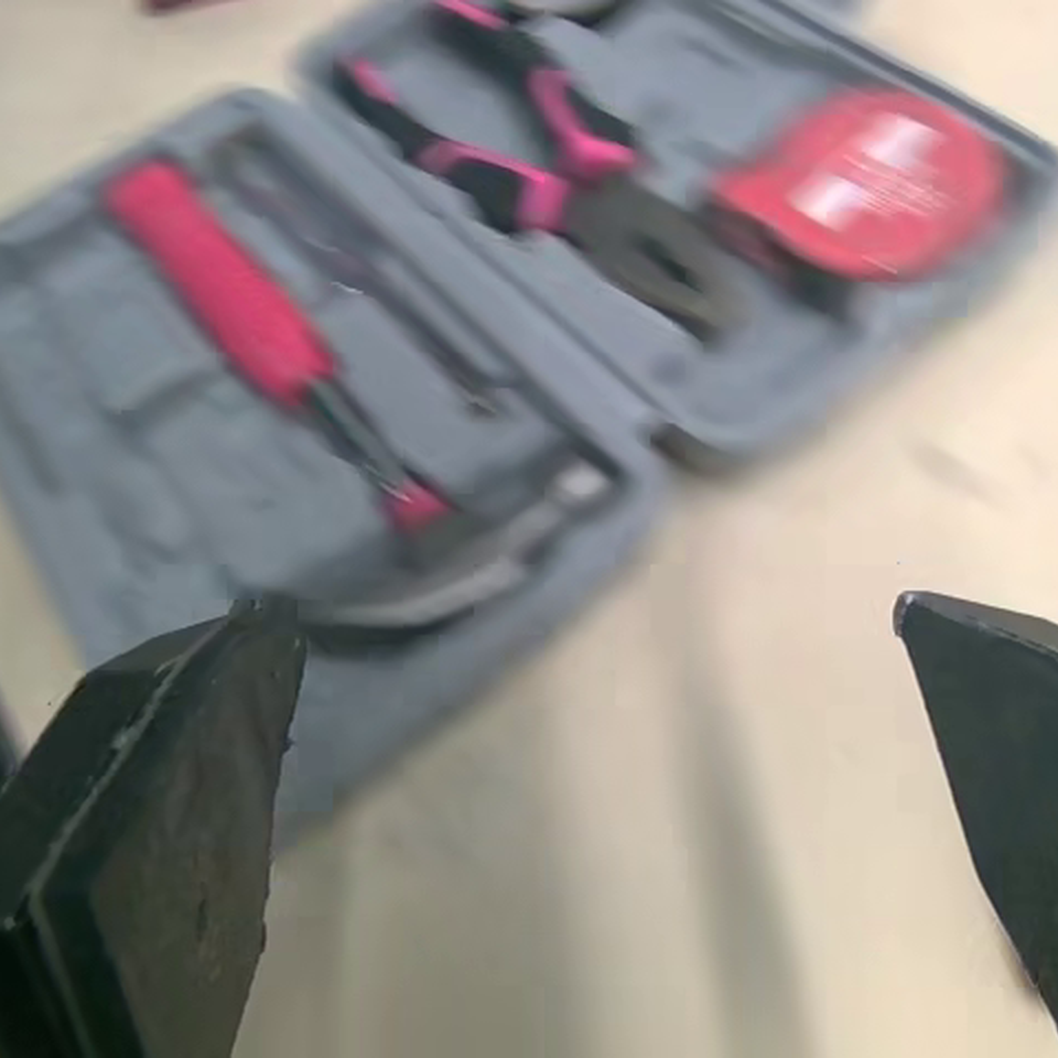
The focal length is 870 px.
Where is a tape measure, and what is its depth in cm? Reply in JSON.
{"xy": [884, 181], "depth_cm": 21.4}
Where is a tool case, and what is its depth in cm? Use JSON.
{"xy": [164, 494], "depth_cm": 21.1}
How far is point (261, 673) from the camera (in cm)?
8.6
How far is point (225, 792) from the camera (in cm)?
7.4
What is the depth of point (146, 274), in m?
0.251
